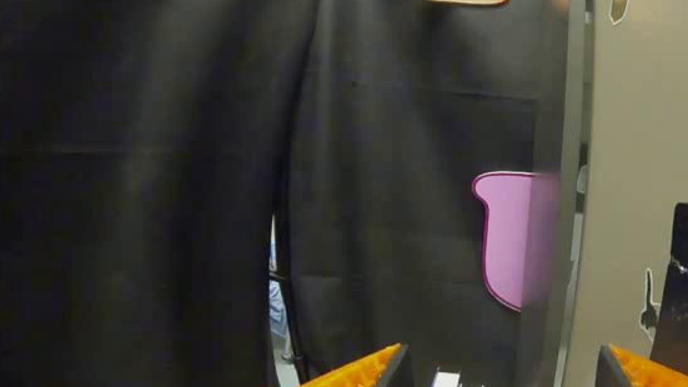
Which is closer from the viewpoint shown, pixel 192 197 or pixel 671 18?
pixel 671 18

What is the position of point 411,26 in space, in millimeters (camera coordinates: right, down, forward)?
(101, -341, 663)

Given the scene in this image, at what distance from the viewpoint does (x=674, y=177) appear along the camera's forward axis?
0.15m

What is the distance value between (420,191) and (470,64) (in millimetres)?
271

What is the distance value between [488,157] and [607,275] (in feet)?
1.45

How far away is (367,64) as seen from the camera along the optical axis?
0.69 metres

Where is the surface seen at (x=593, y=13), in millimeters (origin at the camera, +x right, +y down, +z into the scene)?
(208, -189, 271)

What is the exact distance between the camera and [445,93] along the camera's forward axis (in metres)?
0.66

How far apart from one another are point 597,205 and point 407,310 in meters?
0.53

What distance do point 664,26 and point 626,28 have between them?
2.41 inches

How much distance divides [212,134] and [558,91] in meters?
0.45

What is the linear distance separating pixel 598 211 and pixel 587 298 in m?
0.09

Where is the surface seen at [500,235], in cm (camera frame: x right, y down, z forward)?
(26.6, 8.5, 64.6)

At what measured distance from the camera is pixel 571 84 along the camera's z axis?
28.0 cm

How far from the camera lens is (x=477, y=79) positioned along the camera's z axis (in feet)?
2.08

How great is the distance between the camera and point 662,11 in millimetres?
155

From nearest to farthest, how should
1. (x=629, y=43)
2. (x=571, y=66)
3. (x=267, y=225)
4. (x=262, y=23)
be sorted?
(x=629, y=43)
(x=571, y=66)
(x=262, y=23)
(x=267, y=225)

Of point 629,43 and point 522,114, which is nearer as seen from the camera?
point 629,43

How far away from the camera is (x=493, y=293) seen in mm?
670

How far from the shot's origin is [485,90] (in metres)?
0.63

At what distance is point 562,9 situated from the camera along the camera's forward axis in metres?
0.31

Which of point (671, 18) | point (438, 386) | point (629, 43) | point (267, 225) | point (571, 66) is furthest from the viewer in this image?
point (267, 225)

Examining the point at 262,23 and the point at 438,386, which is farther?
the point at 262,23
